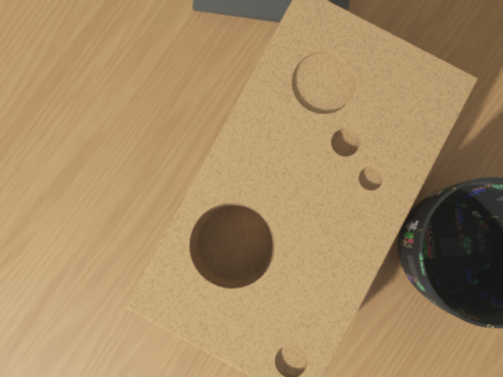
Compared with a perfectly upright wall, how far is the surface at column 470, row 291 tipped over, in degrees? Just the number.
15

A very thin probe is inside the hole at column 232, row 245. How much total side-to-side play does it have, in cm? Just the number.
4.2

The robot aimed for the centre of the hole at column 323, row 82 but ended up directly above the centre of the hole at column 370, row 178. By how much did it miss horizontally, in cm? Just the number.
5.3

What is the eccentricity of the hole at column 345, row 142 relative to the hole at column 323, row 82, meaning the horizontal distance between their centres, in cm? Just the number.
3.2

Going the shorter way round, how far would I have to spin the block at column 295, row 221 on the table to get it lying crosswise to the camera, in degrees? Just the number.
62

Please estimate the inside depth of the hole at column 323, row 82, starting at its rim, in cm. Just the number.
0.3

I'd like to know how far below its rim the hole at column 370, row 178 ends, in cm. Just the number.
0.5

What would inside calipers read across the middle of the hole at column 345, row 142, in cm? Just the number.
1.4

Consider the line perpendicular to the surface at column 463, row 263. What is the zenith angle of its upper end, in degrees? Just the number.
0

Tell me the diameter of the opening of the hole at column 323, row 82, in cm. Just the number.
3.2

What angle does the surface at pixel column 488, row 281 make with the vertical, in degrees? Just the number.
13

